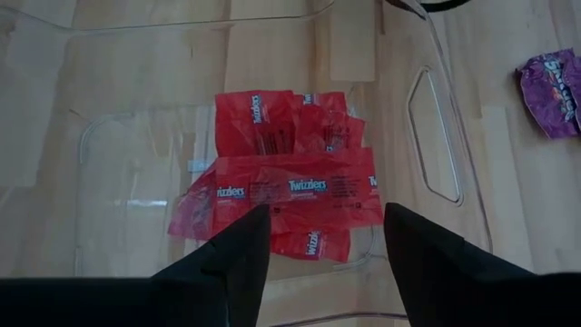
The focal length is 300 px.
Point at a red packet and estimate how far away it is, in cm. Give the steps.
Position in the image: (255, 113)
Edge pixels: (216, 123), (294, 123)
Size in pixels = 294 - 216 = 78 px
Physical size ≈ 5.9 cm
Depth = focal length · physical size / size in pixels = 300 · 5.9 / 78 = 22.7 cm
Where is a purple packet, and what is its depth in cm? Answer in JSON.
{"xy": [549, 100], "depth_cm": 26.3}
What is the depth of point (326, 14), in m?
0.279
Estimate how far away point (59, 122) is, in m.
0.238
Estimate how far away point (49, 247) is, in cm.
21.4
